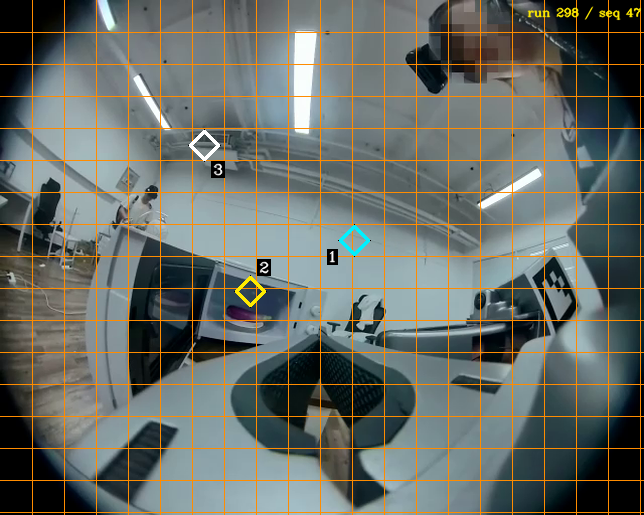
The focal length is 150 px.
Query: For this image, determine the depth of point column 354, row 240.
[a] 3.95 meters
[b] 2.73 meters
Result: [b] 2.73 meters
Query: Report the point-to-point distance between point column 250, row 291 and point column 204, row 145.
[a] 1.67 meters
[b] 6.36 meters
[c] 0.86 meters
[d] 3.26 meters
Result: [d] 3.26 meters
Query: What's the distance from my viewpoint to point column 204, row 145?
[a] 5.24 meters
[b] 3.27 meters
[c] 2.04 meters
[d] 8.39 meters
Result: [c] 2.04 meters
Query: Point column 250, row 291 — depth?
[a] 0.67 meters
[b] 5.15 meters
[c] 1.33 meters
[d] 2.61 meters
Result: [a] 0.67 meters
